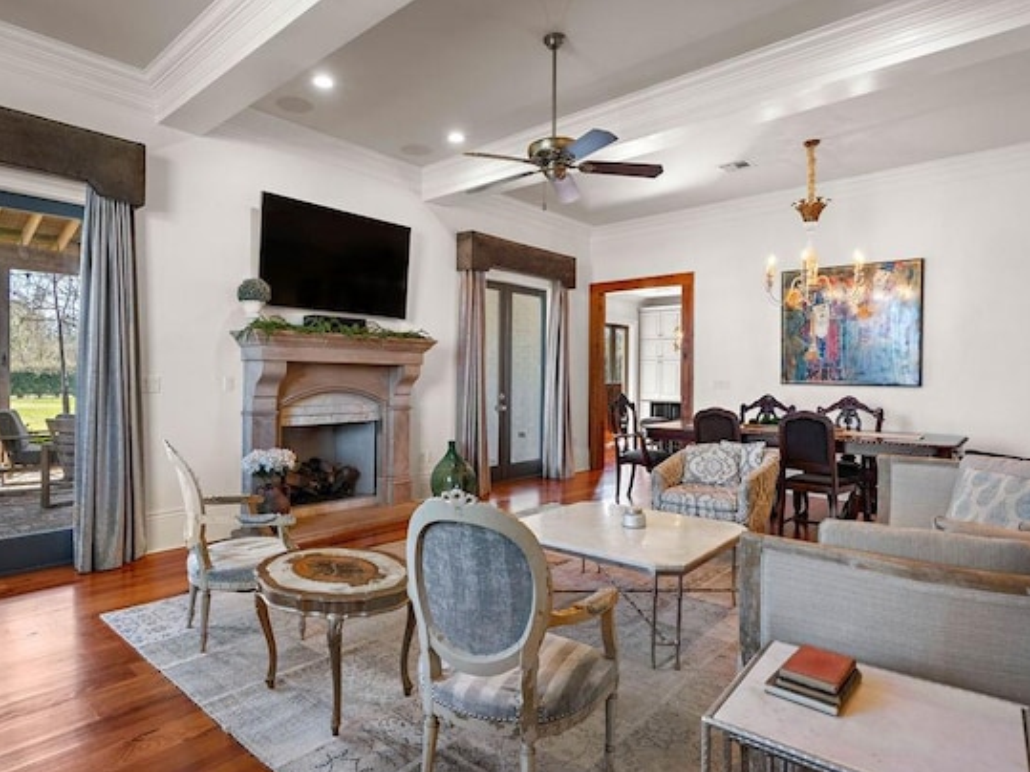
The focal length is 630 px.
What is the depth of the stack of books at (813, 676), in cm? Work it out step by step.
Endpoints: (781, 664), (855, 691)
Real size ≈ 18.4 cm
Size in pixels = √((855 − 781)² + (691 − 664)²) = 79 px
Distance = focal length × real size / size in pixels = 630 × 18.4 / 79 = 146.7 cm
